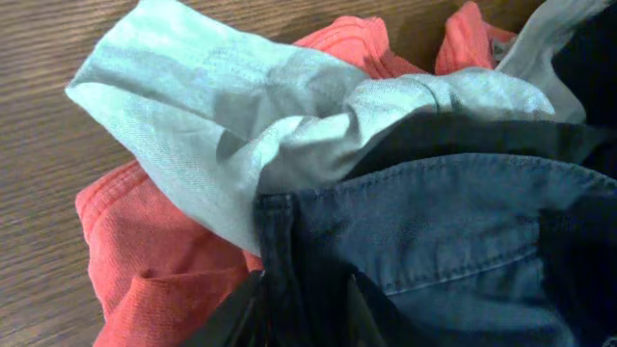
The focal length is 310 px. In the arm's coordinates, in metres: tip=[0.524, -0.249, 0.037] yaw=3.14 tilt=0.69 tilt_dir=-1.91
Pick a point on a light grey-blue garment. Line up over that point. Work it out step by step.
Light grey-blue garment: at (245, 116)
Spot straight below the gripper: (305, 287)
Error right in the picture ≈ -0.019 m
Error up in the picture ≈ 0.061 m
Picture right, in the arm's axes = (cos(yaw), sin(yaw)) = (cos(3.14), sin(3.14)) = (-1.000, 0.002)
Picture up, in the arm's axes = (-sin(yaw), cos(yaw)) = (-0.002, -1.000)
Move = error right × picture right + error up × picture up = -0.019 × (-1.000, 0.002) + 0.061 × (-0.002, -1.000) = (0.019, -0.061) m
New position = tip + move = (0.524, -0.249) + (0.019, -0.061) = (0.543, -0.310) m
Length of the move = √(0.019² + (-0.061)²) = 0.064 m
Lined up to begin with (within 0.02 m)? 0.064 ≥ 0.02, so no
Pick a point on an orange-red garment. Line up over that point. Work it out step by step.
Orange-red garment: at (166, 269)
Spot straight below the gripper: (305, 287)
Error right in the picture ≈ -0.042 m
Error up in the picture ≈ 0.005 m
Picture right, in the arm's axes = (cos(yaw), sin(yaw)) = (cos(3.14), sin(3.14)) = (-1.000, 0.002)
Picture up, in the arm's axes = (-sin(yaw), cos(yaw)) = (-0.002, -1.000)
Move = error right × picture right + error up × picture up = -0.042 × (-1.000, 0.002) + 0.005 × (-0.002, -1.000) = (0.042, -0.005) m
New position = tip + move = (0.524, -0.249) + (0.042, -0.005) = (0.566, -0.254) m
Length of the move = √(0.042² + (-0.005)²) = 0.042 m
Lined up to begin with (within 0.02 m)? 0.042 ≥ 0.02, so no
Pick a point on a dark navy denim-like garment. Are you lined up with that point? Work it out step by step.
Dark navy denim-like garment: at (431, 225)
Spot straight below the gripper: (305, 287)
Error right in the picture ≈ 0.045 m
Error up in the picture ≈ 0.019 m
Picture right, in the arm's axes = (cos(yaw), sin(yaw)) = (cos(3.14), sin(3.14)) = (-1.000, 0.002)
Picture up, in the arm's axes = (-sin(yaw), cos(yaw)) = (-0.002, -1.000)
Move = error right × picture right + error up × picture up = 0.045 × (-1.000, 0.002) + 0.019 × (-0.002, -1.000) = (-0.045, -0.019) m
New position = tip + move = (0.524, -0.249) + (-0.045, -0.019) = (0.479, -0.268) m
Length of the move = √((-0.045)² + (-0.019)²) = 0.049 m
Lined up (within 0.02 m)? 0.049 ≥ 0.02, so no
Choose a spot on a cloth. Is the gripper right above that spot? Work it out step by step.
Cloth: at (547, 33)
Spot straight below the gripper: (305, 287)
Error right in the picture ≈ 0.150 m
Error up in the picture ≈ 0.132 m
Picture right, in the arm's axes = (cos(yaw), sin(yaw)) = (cos(3.14), sin(3.14)) = (-1.000, 0.002)
Picture up, in the arm's axes = (-sin(yaw), cos(yaw)) = (-0.002, -1.000)
Move = error right × picture right + error up × picture up = 0.150 × (-1.000, 0.002) + 0.132 × (-0.002, -1.000) = (-0.150, -0.132) m
New position = tip + move = (0.524, -0.249) + (-0.150, -0.132) = (0.374, -0.381) m
Length of the move = √((-0.150)² + (-0.132)²) = 0.200 m
Lined up (within 0.02 m)? 0.200 ≥ 0.02, so no
